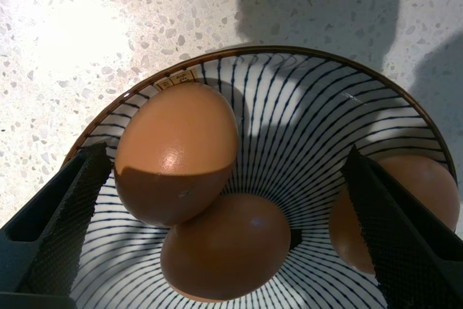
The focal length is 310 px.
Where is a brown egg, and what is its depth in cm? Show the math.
Location: (224, 250)
Endpoints: (172, 286), (282, 213)
Size in the image = √((282 − 172)² + (286 − 213)²) = 132 px
Actual size ≈ 5.6 cm
Depth = focal length × actual size ÷ size in the image = 310 × 5.6 ÷ 132 = 13.2 cm
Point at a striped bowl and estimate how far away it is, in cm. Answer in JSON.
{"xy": [316, 104], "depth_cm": 13.8}
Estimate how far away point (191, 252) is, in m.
0.12
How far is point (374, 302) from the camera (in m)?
0.17
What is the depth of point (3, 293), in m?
0.06
